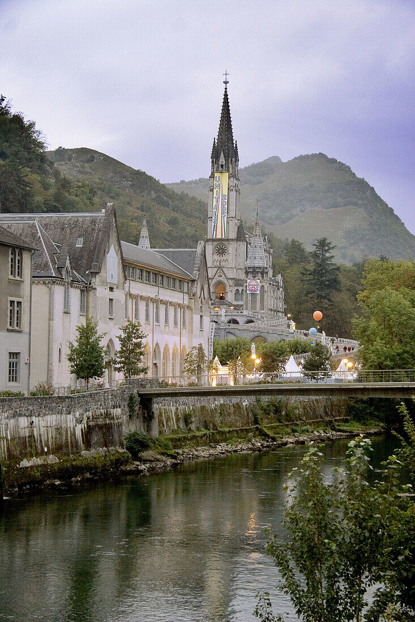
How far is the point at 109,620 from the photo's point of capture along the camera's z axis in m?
25.6

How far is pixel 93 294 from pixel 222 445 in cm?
1525

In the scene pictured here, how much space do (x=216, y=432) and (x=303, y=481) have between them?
49.4 meters

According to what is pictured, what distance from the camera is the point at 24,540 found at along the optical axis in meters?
34.1

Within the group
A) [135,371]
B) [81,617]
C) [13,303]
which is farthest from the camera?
[135,371]

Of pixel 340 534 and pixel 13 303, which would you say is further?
pixel 13 303

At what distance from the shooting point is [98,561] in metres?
31.5

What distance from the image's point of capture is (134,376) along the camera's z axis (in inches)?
2751

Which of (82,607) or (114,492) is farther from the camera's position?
(114,492)

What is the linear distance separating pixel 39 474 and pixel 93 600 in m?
17.9

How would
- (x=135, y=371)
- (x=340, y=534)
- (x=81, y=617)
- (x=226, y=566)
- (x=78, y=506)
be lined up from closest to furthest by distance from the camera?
(x=340, y=534), (x=81, y=617), (x=226, y=566), (x=78, y=506), (x=135, y=371)

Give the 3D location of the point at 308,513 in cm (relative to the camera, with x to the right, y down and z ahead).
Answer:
(209, 417, 1827)

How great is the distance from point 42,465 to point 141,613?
20114mm

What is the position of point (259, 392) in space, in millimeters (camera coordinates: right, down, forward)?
(3374, 5321, 58031)

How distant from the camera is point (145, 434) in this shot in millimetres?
58250

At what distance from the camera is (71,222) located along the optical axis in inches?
2805

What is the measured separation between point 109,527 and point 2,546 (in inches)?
220

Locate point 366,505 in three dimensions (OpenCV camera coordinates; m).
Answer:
(3.17, 3.89, 17.72)

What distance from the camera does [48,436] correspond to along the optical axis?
46.5 meters

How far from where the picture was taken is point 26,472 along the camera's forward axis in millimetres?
43656

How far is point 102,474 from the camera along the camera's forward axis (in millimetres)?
50062

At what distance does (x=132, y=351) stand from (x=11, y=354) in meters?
13.4
